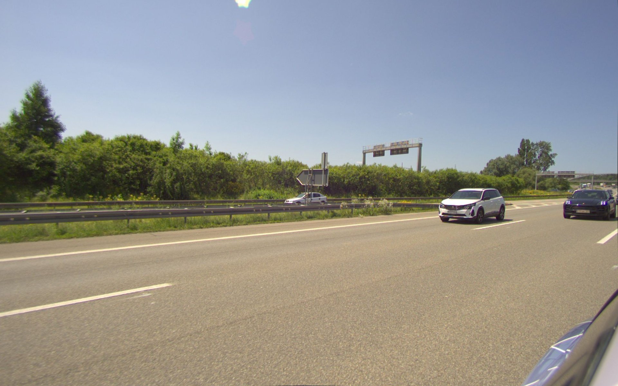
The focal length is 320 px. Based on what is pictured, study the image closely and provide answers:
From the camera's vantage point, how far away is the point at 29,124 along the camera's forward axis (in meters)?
28.8

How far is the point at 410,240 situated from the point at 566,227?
8128 millimetres

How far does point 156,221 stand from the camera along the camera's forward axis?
12045 millimetres

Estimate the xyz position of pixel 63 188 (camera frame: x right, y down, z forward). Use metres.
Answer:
(-20.73, -0.03, 27.44)

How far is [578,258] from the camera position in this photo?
7.06 m

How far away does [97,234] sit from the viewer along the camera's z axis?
10.0m

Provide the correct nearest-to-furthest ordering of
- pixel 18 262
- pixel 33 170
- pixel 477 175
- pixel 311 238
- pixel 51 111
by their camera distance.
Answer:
1. pixel 18 262
2. pixel 311 238
3. pixel 33 170
4. pixel 51 111
5. pixel 477 175

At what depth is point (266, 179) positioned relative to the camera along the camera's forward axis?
120 feet

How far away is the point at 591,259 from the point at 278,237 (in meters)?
7.69

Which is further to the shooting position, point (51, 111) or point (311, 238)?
point (51, 111)

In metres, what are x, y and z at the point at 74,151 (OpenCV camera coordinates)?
(-21.02, -3.33, 29.19)

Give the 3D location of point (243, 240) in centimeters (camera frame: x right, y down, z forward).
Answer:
(-183, 146, 944)

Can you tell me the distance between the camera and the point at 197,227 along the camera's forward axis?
39.6 feet

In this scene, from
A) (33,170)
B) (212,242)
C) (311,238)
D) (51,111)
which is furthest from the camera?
(51,111)

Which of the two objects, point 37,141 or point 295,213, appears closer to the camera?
point 295,213

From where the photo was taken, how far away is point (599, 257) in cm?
706

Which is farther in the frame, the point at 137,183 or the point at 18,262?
the point at 137,183

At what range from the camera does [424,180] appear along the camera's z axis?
48331mm

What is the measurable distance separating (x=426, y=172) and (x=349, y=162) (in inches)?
571

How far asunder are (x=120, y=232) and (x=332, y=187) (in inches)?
1267

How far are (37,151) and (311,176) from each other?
2497cm

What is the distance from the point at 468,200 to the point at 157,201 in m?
22.1

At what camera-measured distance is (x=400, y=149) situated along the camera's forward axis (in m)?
66.3
